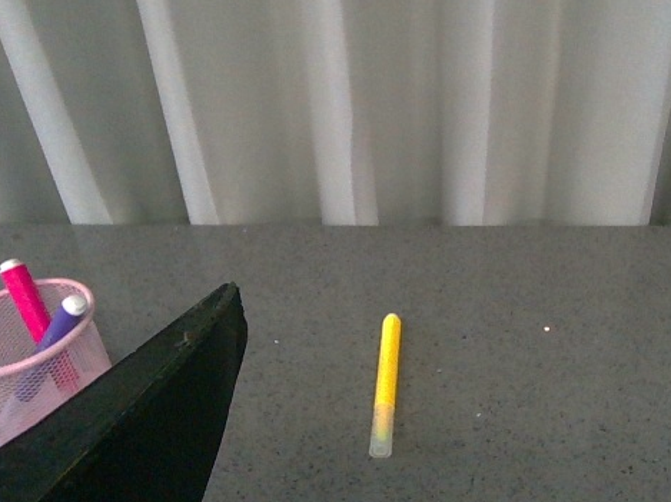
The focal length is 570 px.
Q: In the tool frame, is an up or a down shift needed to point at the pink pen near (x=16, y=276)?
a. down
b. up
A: a. down
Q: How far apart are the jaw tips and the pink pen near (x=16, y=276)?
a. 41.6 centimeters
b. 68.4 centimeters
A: a. 41.6 centimeters
